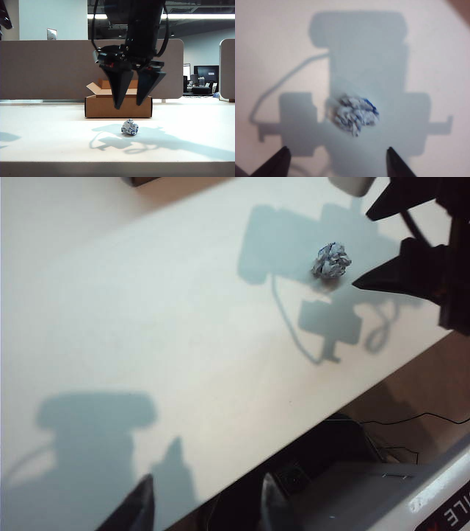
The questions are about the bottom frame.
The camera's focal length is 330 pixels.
What left/right and up/down correction puts the ball at pixel x=332, y=260 dead ahead of the jaws in meters?
=> 0.096m to the right, 0.001m up.
Teleop check — nudging the hand 0.53m forward, would it still be short of the ball at pixel x=332, y=260?
=> No.
